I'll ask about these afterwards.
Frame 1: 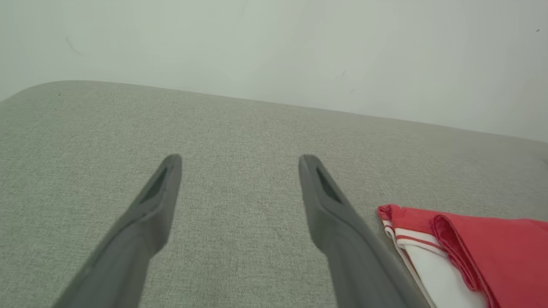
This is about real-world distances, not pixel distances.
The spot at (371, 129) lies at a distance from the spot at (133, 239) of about 42.9 cm.
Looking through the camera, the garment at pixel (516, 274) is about 24.8 cm away.
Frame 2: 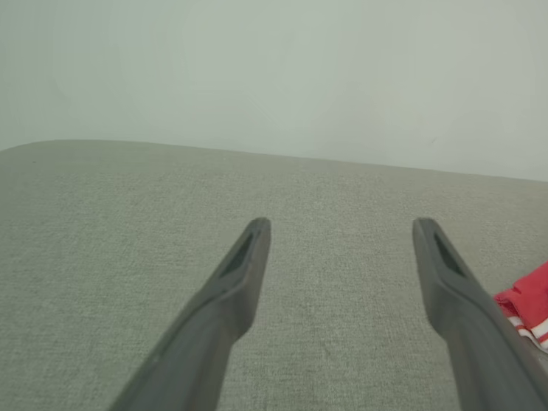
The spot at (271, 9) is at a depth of 48.5 cm.
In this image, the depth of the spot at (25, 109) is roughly 56.0 cm.
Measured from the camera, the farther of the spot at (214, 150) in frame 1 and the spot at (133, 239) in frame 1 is the spot at (214, 150) in frame 1.
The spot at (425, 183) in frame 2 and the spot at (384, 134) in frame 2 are 19.6 cm apart.
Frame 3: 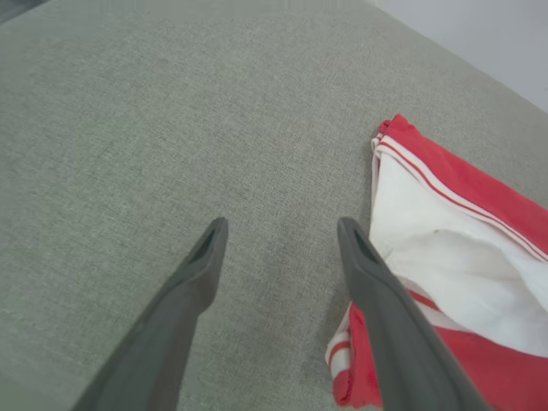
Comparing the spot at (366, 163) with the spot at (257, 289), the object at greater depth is the spot at (366, 163).
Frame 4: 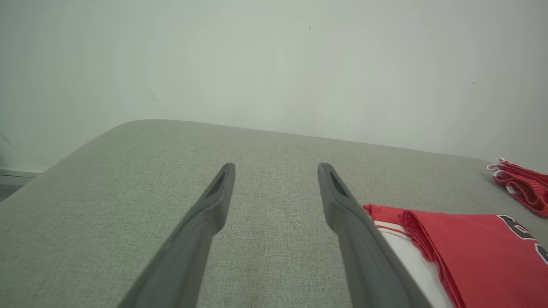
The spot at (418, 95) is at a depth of 62.2 cm.
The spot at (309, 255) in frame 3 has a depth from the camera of 15.5 cm.
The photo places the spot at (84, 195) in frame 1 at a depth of 23.1 cm.
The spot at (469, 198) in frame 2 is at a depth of 37.6 cm.
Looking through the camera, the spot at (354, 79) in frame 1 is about 64.0 cm away.
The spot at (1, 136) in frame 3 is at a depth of 14.1 cm.
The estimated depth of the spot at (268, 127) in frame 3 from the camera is 18.1 cm.
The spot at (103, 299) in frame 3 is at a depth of 12.4 cm.
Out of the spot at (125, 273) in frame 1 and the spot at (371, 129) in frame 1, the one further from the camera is the spot at (371, 129) in frame 1.
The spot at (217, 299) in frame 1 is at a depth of 19.6 cm.
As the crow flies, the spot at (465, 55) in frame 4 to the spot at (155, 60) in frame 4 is 86.4 cm.
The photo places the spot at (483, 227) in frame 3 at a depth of 16.2 cm.
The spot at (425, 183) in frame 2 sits 40.3 cm from the camera.
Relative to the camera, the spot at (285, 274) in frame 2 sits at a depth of 25.8 cm.
